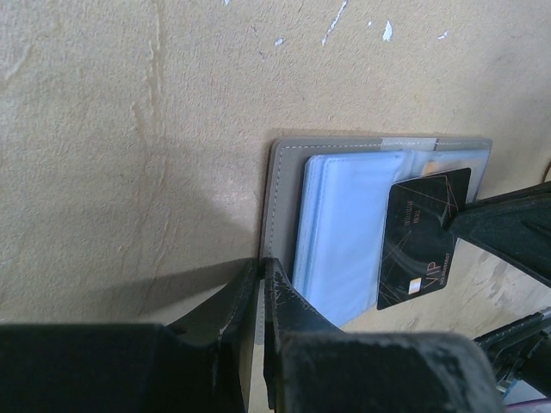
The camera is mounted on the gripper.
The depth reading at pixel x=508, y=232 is 7.1 in.
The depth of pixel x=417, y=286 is 8.2 in.
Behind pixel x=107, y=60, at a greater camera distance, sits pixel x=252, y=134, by 1.3 in.
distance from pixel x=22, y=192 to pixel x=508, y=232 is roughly 8.6 in
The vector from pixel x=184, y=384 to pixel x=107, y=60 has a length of 3.6 in.
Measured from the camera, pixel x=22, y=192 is 3.8 in away.
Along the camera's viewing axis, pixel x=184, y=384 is 1.8 in out.
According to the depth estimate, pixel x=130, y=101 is 4.0 in from the camera.
